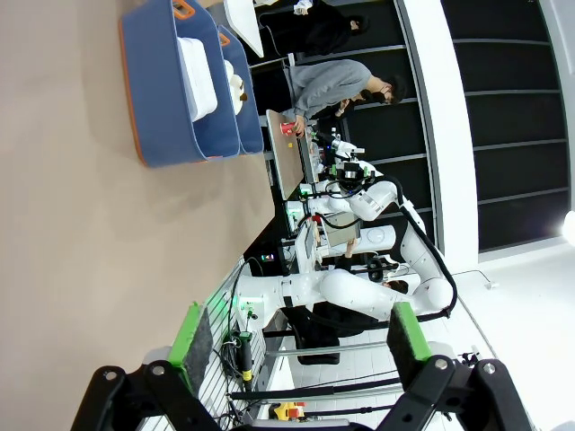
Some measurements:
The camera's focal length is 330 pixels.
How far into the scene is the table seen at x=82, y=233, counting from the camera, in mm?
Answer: 297 millimetres
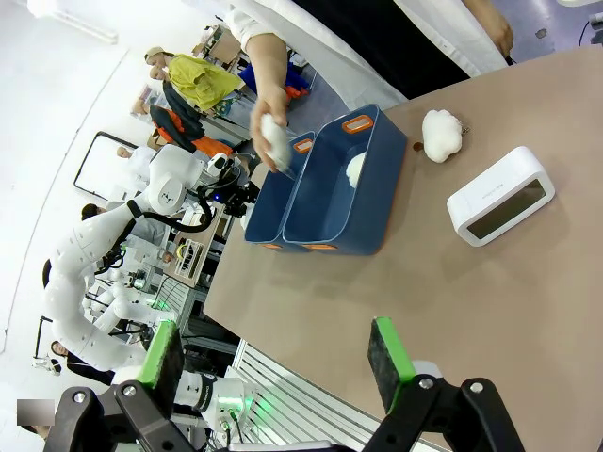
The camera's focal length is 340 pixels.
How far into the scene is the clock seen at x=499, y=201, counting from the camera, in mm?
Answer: 347 millimetres
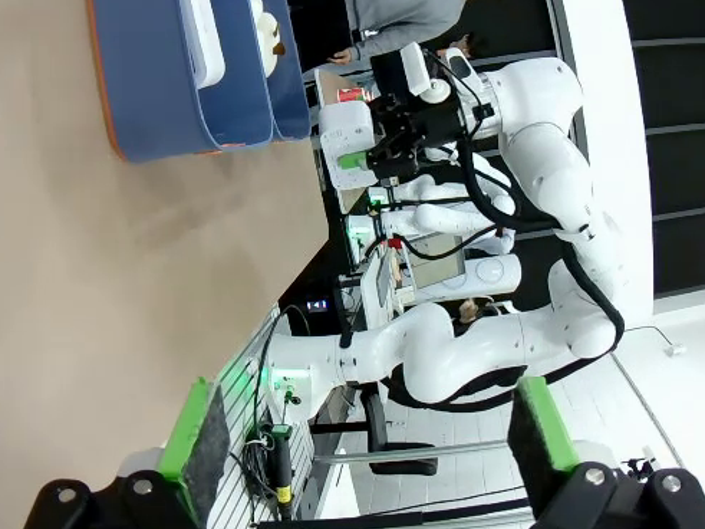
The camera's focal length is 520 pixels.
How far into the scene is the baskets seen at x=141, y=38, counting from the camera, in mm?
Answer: 379 millimetres
